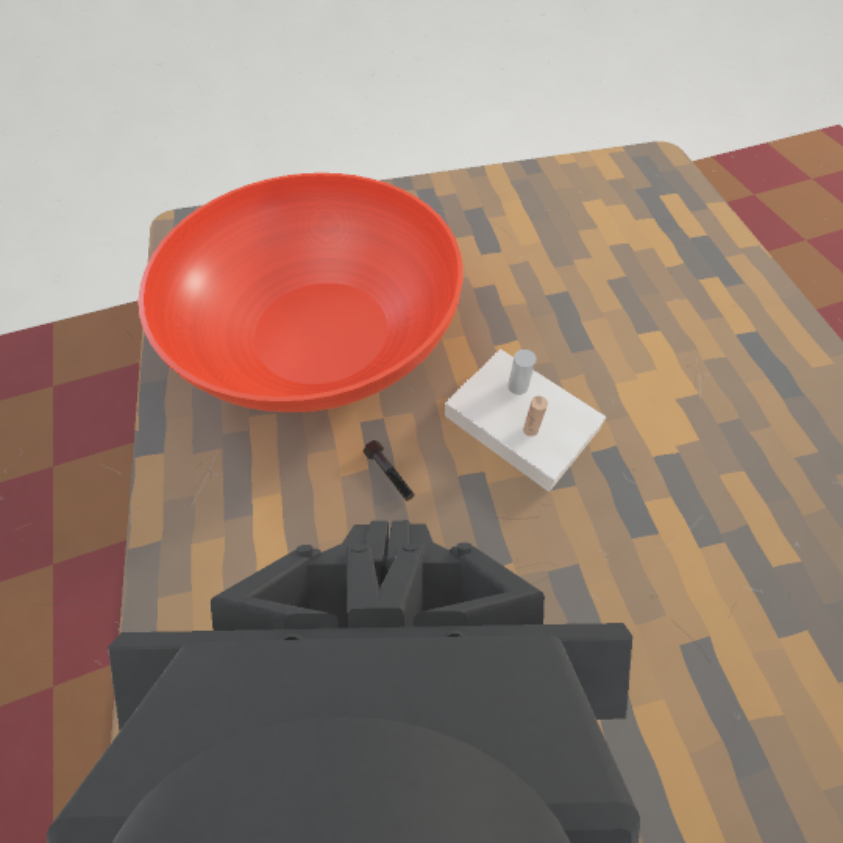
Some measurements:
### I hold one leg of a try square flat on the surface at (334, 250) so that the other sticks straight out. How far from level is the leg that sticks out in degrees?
Roughly 53 degrees

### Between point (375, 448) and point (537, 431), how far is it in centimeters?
Roughly 9cm

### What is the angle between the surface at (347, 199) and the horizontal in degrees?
Roughly 66 degrees

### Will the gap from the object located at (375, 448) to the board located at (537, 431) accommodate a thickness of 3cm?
Yep

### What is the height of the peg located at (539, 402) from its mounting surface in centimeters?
Roughly 3cm

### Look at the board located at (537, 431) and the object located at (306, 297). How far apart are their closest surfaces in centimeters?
Roughly 3cm

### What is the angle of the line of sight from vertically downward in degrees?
Roughly 31 degrees

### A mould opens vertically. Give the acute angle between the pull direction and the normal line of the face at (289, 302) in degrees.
Roughly 1 degree

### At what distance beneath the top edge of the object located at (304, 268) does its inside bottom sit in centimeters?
Roughly 5cm

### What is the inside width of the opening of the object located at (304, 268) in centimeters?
Roughly 17cm

